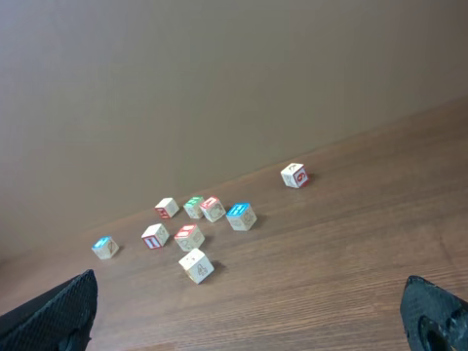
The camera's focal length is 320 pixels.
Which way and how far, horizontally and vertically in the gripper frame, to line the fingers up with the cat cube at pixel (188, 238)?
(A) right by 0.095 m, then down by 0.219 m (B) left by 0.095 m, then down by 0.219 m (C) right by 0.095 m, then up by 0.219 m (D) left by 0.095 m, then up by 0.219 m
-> B
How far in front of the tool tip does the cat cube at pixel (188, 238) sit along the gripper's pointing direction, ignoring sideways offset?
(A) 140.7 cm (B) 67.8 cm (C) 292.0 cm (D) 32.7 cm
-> D
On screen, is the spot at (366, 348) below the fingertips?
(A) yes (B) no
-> A
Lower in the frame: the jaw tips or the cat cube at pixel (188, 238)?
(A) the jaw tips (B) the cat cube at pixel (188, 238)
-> A
